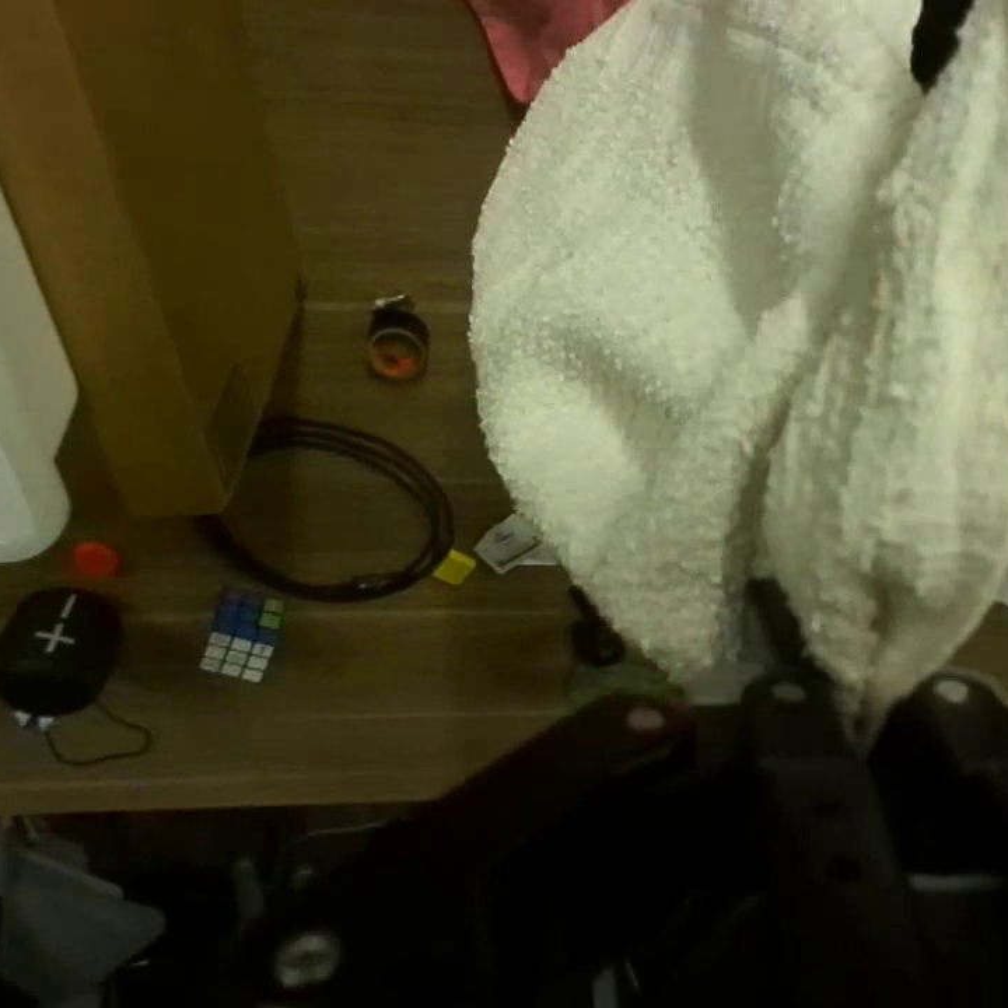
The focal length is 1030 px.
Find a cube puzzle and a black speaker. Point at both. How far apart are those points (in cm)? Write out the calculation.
Cube puzzle: pixel (241, 639), depth ≈ 95.1 cm
Black speaker: pixel (58, 648), depth ≈ 89.8 cm
Gap in the image plane ≈ 14.0 cm
Depth gap = 95.1 − 89.8 = 5.3 cm
Straight-line distance = √(gap in the image plane² + depth gap²) = √(14.0² + 5.3²) = 15.0 cm
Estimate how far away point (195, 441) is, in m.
0.530
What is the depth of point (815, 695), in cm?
12.8
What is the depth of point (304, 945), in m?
0.085
